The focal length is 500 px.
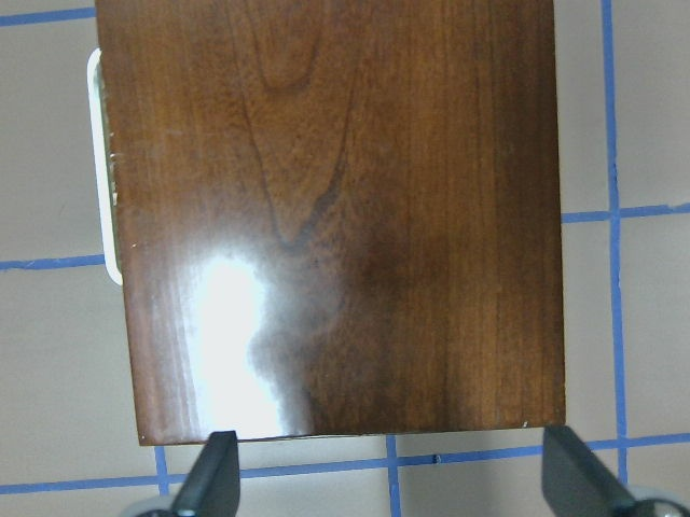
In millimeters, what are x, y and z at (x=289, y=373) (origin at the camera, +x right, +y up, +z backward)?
(-35, -68, -300)

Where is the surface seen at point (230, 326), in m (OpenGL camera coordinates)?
(-0.070, -0.040, -0.297)

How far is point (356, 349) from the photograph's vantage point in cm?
29.9

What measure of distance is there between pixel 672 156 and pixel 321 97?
405 millimetres

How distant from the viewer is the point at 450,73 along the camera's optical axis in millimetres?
285

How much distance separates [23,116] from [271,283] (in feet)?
1.247

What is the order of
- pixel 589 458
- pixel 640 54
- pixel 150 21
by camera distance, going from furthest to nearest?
pixel 640 54 → pixel 150 21 → pixel 589 458

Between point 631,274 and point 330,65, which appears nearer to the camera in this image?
point 330,65

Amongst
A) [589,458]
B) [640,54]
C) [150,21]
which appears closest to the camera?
[589,458]

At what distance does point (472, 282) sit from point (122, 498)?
1.505 feet

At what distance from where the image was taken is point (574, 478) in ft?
0.407

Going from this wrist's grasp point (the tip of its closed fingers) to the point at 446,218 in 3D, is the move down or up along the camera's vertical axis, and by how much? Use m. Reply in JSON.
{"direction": "up", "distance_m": 0.082}

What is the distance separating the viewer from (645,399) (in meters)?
0.523

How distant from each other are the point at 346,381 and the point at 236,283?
0.088 metres

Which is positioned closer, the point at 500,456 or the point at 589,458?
the point at 589,458

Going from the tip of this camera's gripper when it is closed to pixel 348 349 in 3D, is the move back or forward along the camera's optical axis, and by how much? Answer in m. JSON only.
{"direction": "forward", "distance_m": 0.139}

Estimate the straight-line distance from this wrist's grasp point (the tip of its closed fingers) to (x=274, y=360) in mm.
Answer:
150

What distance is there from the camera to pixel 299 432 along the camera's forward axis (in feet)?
0.993

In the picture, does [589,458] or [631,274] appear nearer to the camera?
[589,458]

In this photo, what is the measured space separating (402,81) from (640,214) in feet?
1.151

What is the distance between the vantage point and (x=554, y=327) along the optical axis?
0.298 m

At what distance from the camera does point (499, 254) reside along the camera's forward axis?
0.294 m

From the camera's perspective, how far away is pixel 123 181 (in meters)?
0.289

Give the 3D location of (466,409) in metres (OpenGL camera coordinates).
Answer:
(0.072, -0.090, -0.302)

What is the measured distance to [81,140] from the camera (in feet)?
1.641

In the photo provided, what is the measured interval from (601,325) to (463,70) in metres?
0.350

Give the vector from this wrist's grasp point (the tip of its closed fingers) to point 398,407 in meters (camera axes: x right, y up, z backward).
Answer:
(0.018, -0.032, -0.142)
